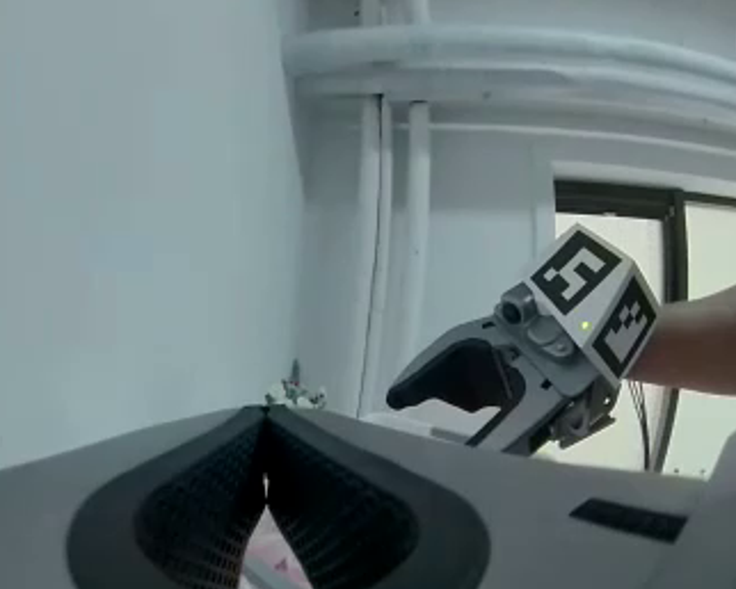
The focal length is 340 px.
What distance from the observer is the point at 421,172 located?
1.416 meters

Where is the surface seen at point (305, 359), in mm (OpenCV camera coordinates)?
(-299, 326, 1698)

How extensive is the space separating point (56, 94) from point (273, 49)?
3.153 ft

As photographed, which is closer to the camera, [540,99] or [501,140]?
[540,99]

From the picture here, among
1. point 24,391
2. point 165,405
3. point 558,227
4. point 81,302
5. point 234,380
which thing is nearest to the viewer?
point 24,391

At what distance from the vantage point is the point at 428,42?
108.5 cm

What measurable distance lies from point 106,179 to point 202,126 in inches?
12.81

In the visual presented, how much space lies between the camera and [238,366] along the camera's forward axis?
3.340ft

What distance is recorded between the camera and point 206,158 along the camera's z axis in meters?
0.692

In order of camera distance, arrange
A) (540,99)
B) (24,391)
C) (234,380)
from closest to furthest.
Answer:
(24,391) < (234,380) < (540,99)

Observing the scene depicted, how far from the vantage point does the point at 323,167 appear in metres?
1.626

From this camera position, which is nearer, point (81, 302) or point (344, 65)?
point (81, 302)

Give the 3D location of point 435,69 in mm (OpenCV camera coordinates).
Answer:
(319, -888, 1257)

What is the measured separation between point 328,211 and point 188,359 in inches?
43.56

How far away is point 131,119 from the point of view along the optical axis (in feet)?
1.408

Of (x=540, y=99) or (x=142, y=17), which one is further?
(x=540, y=99)

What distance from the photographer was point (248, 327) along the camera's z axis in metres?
1.052

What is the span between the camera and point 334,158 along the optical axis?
5.326 feet

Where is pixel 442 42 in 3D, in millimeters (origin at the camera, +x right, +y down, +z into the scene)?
(321, -887, 1085)

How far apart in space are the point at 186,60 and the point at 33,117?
407mm

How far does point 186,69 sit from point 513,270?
1604mm

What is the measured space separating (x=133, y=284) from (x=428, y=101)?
4.501 ft

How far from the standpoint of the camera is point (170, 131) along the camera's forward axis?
1.772 feet
